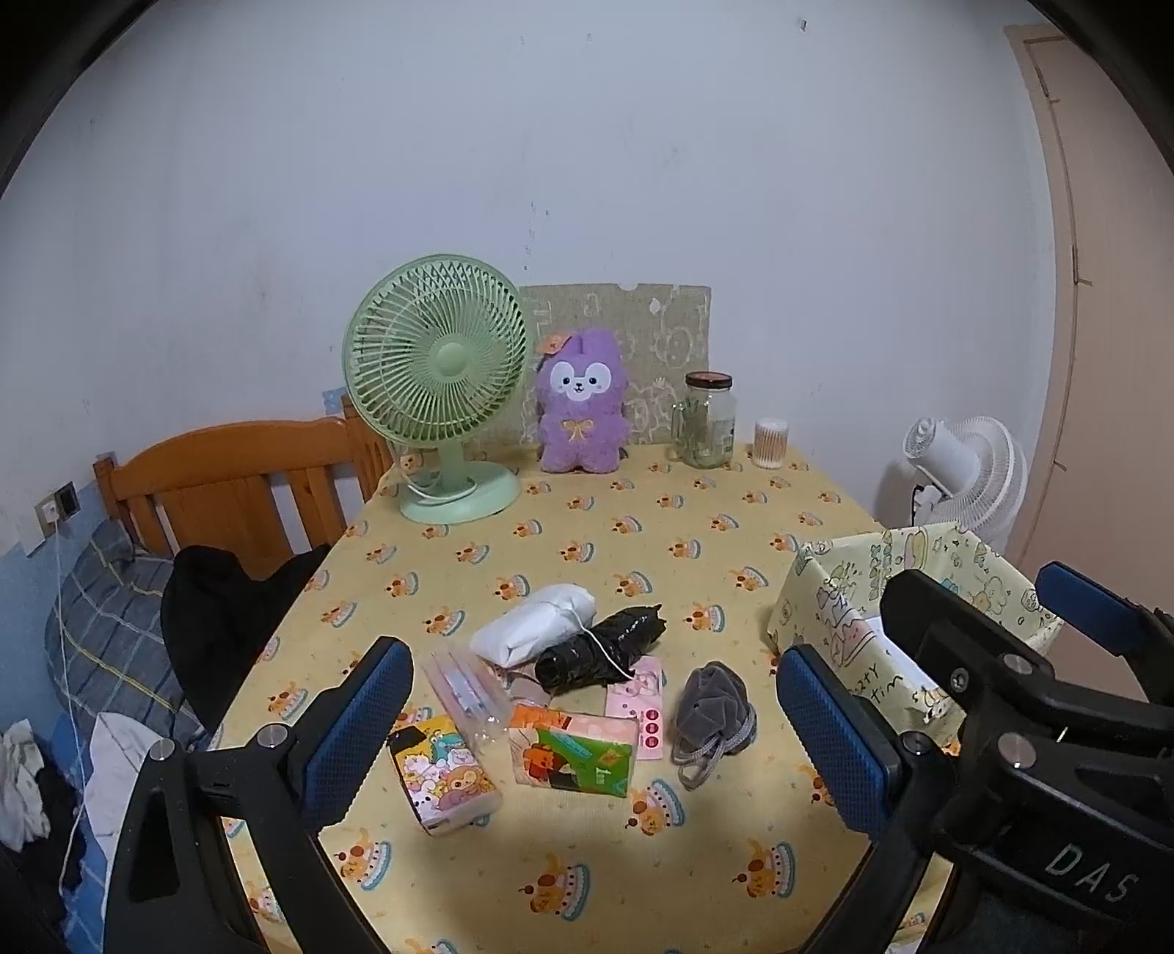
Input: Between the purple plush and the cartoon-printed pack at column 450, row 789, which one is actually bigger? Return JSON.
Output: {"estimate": "purple plush"}
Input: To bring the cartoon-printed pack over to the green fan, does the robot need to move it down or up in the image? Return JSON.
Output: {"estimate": "up"}
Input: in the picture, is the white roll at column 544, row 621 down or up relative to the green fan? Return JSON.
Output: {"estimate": "down"}
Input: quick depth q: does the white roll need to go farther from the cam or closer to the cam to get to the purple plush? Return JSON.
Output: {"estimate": "farther"}
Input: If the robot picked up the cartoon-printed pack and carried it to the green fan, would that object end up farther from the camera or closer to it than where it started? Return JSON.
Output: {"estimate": "farther"}
